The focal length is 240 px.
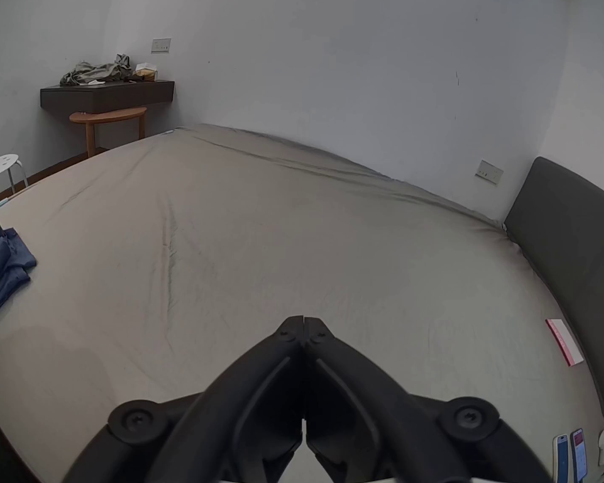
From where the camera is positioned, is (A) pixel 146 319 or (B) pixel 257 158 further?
(B) pixel 257 158

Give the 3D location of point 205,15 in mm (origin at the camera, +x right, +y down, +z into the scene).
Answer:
(-576, -1316, 911)

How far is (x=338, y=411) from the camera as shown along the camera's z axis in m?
0.071

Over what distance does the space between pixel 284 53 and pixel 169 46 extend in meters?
0.821

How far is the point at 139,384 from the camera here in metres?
0.238

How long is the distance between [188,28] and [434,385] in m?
1.910

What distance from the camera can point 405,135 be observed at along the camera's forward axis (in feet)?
3.594

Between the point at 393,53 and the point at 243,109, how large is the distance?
875 mm

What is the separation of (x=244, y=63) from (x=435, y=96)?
1046 millimetres

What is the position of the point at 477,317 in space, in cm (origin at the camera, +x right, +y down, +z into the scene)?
(44.1, 20.3, 48.9)

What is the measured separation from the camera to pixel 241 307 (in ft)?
1.283

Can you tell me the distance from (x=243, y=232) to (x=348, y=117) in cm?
91.7

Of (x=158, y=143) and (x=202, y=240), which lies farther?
(x=158, y=143)

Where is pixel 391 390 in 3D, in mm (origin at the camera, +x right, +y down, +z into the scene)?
(27, 46, 62)

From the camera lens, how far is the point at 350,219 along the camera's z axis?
0.728 m

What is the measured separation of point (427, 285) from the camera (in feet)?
1.819

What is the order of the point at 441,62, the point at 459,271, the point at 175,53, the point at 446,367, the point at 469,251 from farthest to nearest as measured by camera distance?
1. the point at 175,53
2. the point at 441,62
3. the point at 469,251
4. the point at 459,271
5. the point at 446,367

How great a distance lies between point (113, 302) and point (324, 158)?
3.520 feet

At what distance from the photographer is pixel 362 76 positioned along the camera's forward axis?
987mm

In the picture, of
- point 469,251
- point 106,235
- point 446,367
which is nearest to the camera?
point 446,367

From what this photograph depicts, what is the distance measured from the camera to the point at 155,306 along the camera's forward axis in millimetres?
341

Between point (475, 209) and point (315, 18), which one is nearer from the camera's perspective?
point (315, 18)

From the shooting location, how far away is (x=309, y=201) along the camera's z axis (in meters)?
0.762
